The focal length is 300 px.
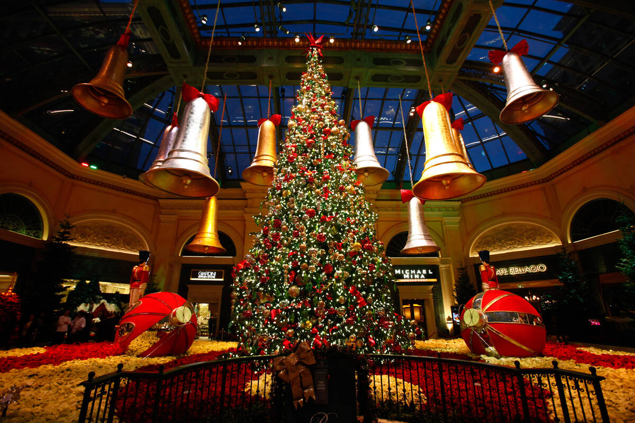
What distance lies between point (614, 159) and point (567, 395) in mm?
10536

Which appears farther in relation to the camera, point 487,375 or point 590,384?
point 590,384

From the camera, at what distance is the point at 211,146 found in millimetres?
17734

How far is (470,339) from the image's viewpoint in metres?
7.89

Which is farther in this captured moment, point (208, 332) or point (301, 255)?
point (208, 332)

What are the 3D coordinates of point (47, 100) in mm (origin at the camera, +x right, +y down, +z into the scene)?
(-10255, -4209, 11352)

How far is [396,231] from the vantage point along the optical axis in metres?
17.3

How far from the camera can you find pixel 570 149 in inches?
511

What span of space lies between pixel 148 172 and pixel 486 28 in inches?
525

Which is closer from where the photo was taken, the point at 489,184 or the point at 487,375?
the point at 487,375

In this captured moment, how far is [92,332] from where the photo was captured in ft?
39.5

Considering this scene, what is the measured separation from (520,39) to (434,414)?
530 inches

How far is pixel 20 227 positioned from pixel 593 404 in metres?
18.2

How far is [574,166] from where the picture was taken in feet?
43.3

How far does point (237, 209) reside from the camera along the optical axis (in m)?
17.0

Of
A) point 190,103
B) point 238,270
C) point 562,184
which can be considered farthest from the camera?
point 562,184

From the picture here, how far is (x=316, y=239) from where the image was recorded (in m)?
4.62

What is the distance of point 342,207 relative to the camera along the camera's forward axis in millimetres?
5051

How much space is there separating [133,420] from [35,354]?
21.6 feet

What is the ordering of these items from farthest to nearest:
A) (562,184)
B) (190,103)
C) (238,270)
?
(562,184)
(238,270)
(190,103)

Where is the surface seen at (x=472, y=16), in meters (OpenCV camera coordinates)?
(4.21, -5.30, 8.13)

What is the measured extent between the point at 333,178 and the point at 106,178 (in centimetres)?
1503

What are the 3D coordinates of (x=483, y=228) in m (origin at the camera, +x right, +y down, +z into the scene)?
(9.12, 0.92, 16.44)
